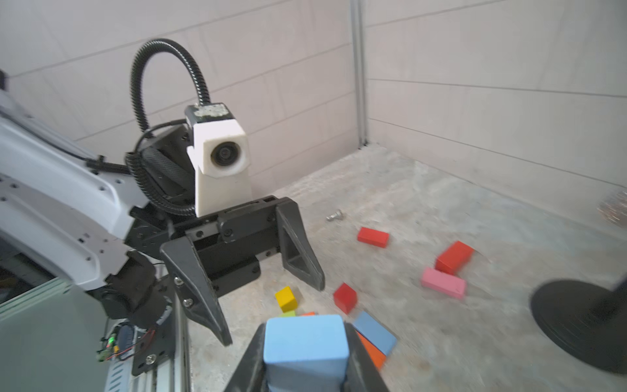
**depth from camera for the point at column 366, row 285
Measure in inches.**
16.2 inches

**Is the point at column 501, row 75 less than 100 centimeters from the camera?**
Yep

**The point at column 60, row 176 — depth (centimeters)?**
23.6 centimeters

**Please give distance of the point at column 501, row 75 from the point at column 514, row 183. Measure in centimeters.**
20.7 centimeters

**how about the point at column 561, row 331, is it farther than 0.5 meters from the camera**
Nope

